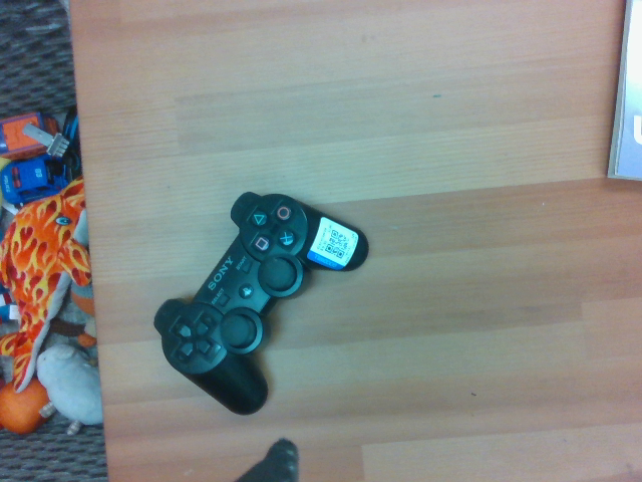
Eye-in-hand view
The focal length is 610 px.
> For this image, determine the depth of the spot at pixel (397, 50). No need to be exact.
I'd say 43 centimetres.
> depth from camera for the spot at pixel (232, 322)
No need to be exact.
About 38 centimetres.
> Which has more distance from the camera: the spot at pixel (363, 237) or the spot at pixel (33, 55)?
The spot at pixel (33, 55) is further away.
